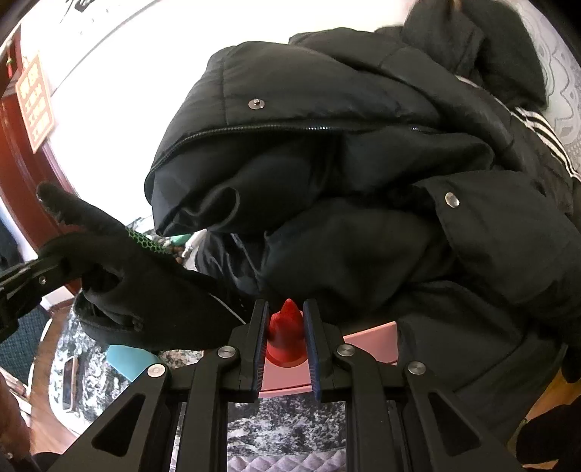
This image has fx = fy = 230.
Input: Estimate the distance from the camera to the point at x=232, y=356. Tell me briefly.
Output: I'd say 69 millimetres.
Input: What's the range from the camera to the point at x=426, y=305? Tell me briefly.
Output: About 160 millimetres from the camera.
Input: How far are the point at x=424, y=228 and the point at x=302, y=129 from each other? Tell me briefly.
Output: It comes to 125 millimetres.
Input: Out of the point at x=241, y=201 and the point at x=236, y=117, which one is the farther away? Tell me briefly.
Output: I'd go with the point at x=241, y=201.
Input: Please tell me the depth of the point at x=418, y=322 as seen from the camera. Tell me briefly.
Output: The point at x=418, y=322 sits about 149 millimetres away.
